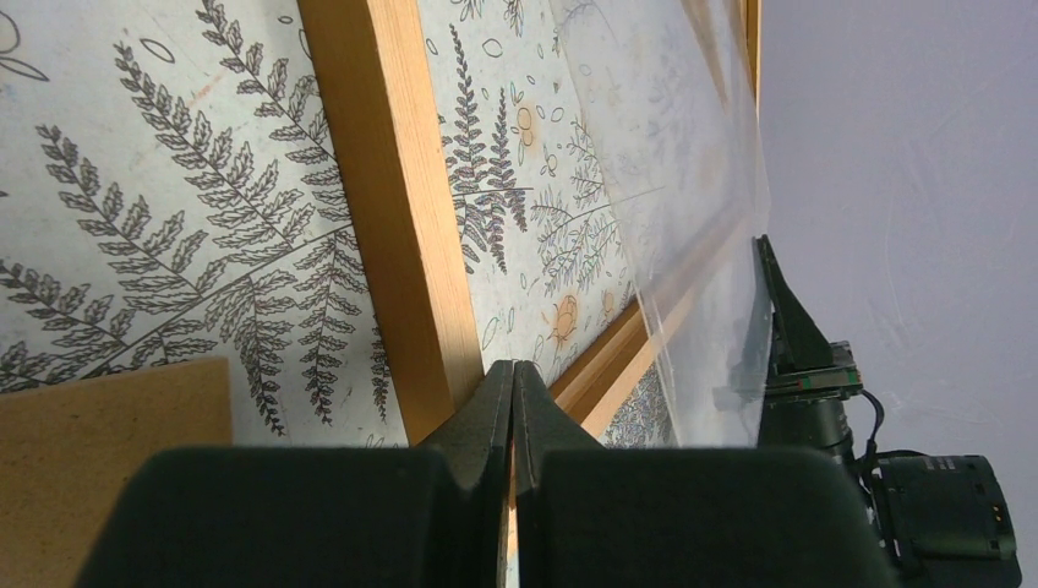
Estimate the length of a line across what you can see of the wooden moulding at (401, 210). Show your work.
Real span ~ 2.4 cm
Edges: (354, 222), (451, 199)
Span in the image = sqrt((451 - 354)**2 + (222 - 199)**2) = 100 px
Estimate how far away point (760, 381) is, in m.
0.313
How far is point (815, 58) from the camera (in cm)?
49.4
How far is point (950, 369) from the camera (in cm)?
49.5
